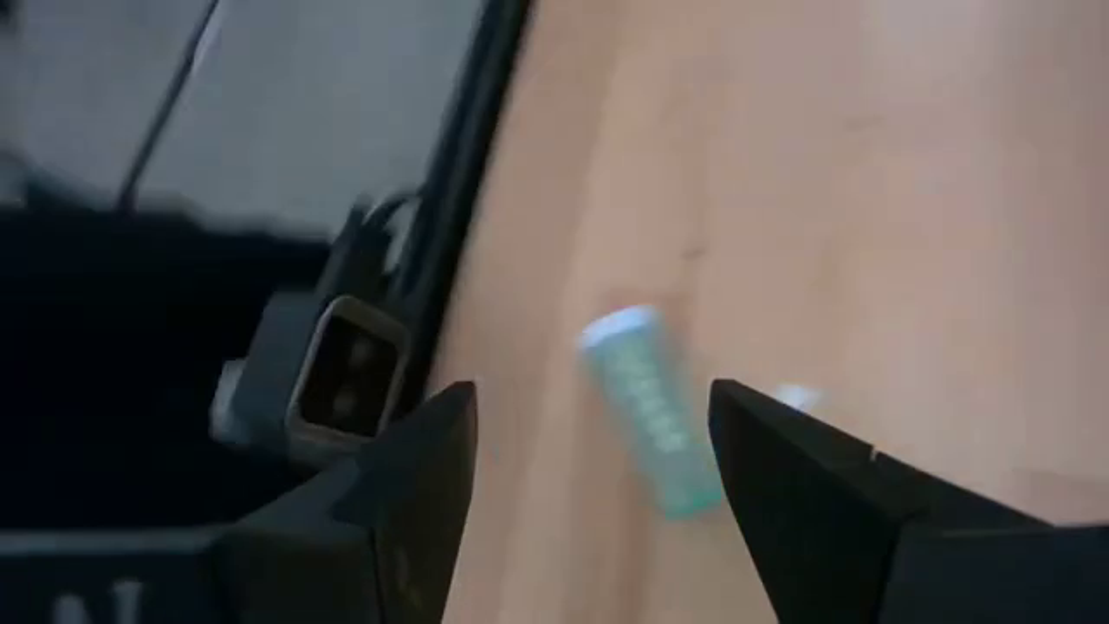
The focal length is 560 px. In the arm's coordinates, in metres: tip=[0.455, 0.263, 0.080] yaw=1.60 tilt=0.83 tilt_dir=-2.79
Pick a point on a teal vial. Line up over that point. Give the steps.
Teal vial: at (650, 416)
Going straight down, the gripper lands at: (669, 466)
Error right in the picture ≈ -0.005 m
Error up in the picture ≈ 0.016 m
Picture right, in the arm's axes = (cos(yaw), sin(yaw)) = (cos(1.60), sin(1.60)) = (-0.029, 1.000)
Picture up, in the arm's axes = (-sin(yaw), cos(yaw)) = (-1.000, -0.029)
Move = error right × picture right + error up × picture up = -0.005 × (-0.029, 1.000) + 0.016 × (-1.000, -0.029) = (-0.016, -0.005) m
New position = tip + move = (0.455, 0.263) + (-0.016, -0.005) = (0.439, 0.258) m
Distance to move = √((-0.016)² + (-0.005)²) = 0.017 m
Already lined up (within 0.02 m)? 0.017 < 0.02, so yes
